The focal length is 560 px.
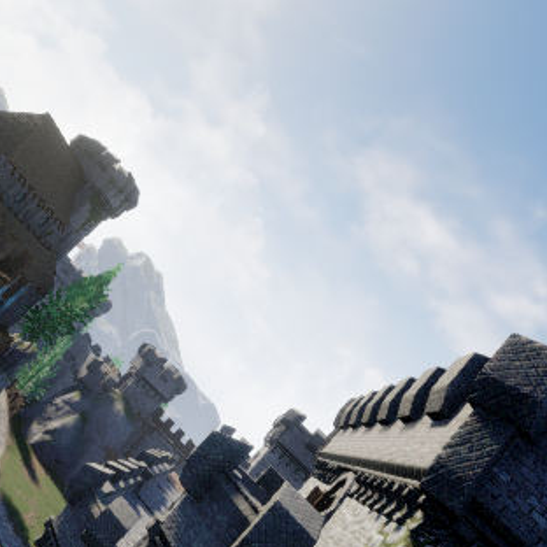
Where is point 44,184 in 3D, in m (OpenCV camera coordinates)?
(-21.03, -8.12, 48.29)

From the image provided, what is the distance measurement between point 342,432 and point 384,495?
1390 centimetres

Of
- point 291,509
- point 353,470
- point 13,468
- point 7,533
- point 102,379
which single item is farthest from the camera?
point 102,379

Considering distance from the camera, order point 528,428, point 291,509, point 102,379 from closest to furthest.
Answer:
point 528,428, point 291,509, point 102,379

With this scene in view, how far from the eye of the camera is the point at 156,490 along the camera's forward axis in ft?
156

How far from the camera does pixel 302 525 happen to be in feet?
49.6

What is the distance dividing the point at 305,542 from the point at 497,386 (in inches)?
247

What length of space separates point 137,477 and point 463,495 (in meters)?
31.7

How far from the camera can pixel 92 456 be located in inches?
2596

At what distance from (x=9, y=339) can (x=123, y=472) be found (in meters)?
24.6

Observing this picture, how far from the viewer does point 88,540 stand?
2559cm

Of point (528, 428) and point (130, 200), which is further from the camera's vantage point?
point (130, 200)

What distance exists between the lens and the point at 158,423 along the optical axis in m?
75.8

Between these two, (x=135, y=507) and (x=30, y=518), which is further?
(x=30, y=518)

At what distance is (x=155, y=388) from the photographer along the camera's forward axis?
7331 centimetres

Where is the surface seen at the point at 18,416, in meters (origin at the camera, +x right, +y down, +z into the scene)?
(-31.48, 17.34, 66.81)

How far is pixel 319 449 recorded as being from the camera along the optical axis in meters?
31.5

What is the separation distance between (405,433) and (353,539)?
3.54 meters

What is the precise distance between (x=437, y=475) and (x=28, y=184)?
42.6 meters

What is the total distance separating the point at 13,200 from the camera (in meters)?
45.8

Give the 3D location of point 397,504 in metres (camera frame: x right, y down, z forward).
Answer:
(2.79, 5.40, 14.52)

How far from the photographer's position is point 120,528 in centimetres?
2567

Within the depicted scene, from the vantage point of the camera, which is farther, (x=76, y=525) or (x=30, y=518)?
(x=30, y=518)
